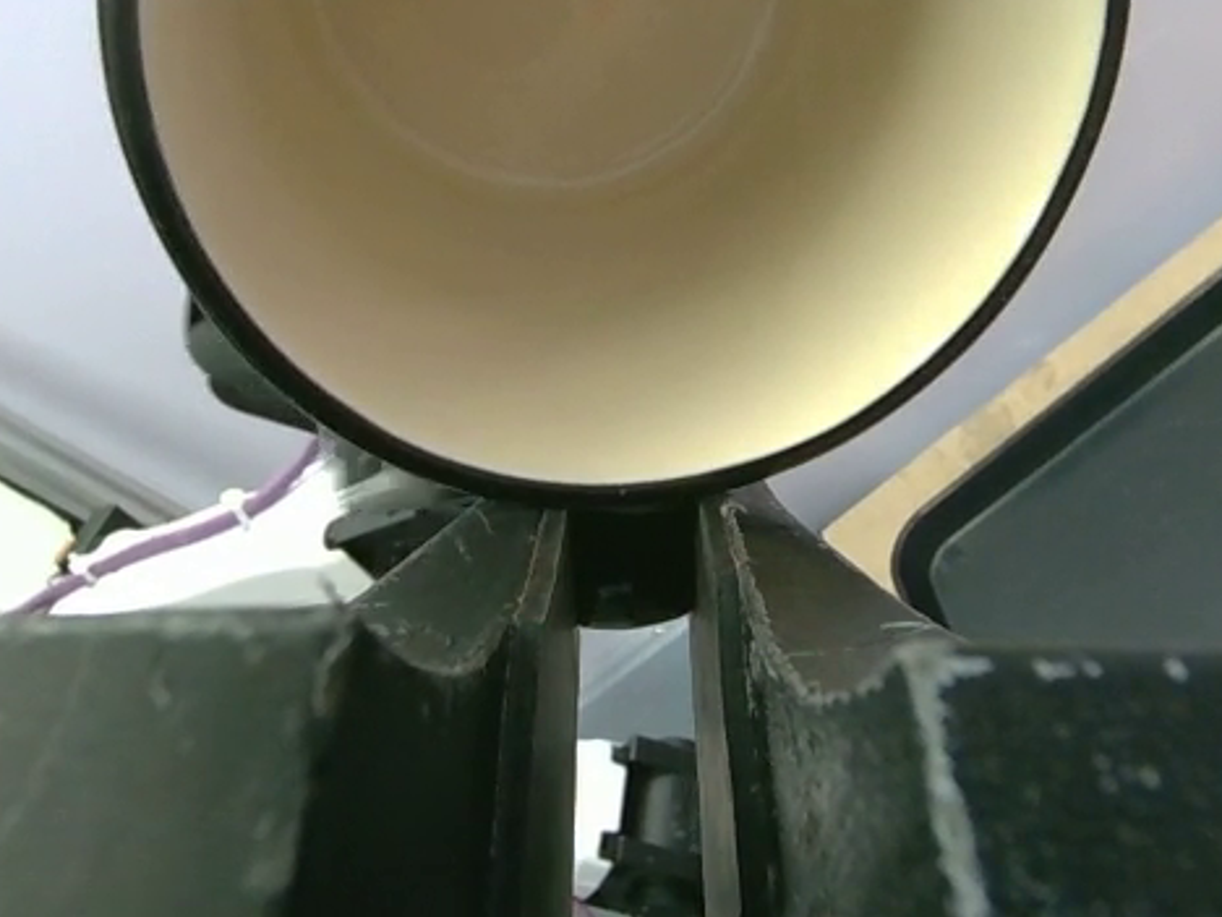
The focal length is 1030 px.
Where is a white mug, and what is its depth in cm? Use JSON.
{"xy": [609, 53], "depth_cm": 13.7}
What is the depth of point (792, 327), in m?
0.12
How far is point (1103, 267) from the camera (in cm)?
70.3
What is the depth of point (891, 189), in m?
0.12
